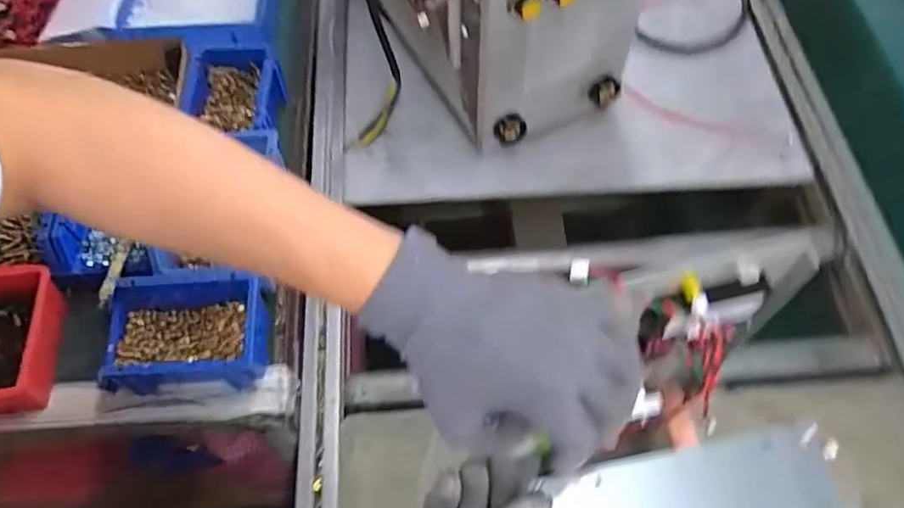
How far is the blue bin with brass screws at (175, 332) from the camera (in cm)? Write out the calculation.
Opposite edges: (107, 333), (272, 333)
Real size ≈ 16.1 cm
Apparent size = 272 − 107 = 165 px
Focal length ≈ 620 px
Distance from the camera = focal length × real size / apparent size = 620 × 16.1 / 165 = 60.5 cm
